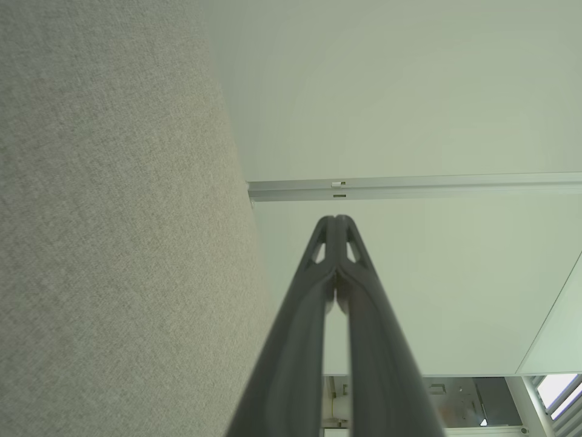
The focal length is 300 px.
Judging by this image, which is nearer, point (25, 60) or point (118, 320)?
point (25, 60)

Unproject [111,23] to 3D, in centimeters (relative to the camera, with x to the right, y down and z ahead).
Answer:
(-10.9, -11.9, 18.5)

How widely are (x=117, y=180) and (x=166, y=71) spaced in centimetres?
10.5

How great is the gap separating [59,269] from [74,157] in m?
0.057

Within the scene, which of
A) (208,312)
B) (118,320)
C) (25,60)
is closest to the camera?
(25,60)

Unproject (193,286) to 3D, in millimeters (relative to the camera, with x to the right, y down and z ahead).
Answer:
(-82, 58, 269)

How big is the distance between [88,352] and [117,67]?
0.545 ft

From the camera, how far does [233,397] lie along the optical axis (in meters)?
0.339

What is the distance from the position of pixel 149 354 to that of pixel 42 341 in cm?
8.0

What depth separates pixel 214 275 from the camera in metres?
0.310

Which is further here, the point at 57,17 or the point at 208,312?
the point at 208,312

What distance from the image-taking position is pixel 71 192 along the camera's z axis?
0.160 metres

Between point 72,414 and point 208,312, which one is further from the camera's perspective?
point 208,312

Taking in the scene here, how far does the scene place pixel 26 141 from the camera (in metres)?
0.138

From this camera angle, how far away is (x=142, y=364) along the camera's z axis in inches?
8.14

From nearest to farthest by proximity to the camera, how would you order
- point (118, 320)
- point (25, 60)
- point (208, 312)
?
1. point (25, 60)
2. point (118, 320)
3. point (208, 312)

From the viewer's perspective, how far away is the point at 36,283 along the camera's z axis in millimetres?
143

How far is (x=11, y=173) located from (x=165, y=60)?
0.150 metres

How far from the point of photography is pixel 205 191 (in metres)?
0.297

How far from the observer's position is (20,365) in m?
0.136

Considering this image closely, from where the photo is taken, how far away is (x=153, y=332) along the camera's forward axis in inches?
8.62

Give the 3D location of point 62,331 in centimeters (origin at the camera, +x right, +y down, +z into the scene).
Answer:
(-11.1, 5.5, 15.5)

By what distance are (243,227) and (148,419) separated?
22.5cm
